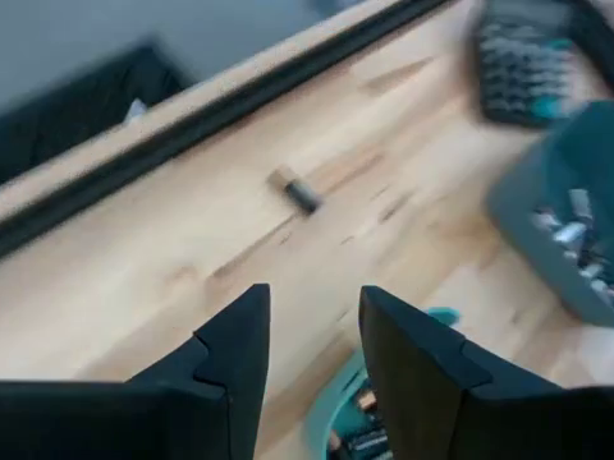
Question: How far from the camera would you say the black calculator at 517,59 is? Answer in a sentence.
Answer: In this image, the depth of the black calculator at 517,59 is roughly 46.7 cm.

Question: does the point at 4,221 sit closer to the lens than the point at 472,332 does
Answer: yep

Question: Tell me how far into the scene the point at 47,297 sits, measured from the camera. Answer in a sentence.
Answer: Measured from the camera, the point at 47,297 is 27.7 cm away.

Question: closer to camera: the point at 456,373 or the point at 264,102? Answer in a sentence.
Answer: In the comparison between the point at 456,373 and the point at 264,102, the closer to the camera is the point at 456,373.

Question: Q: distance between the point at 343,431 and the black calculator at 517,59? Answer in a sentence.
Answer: Between the point at 343,431 and the black calculator at 517,59, the distance is 42.3 cm.

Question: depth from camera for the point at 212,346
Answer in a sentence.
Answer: The range from the camera to the point at 212,346 is 6.9 cm.

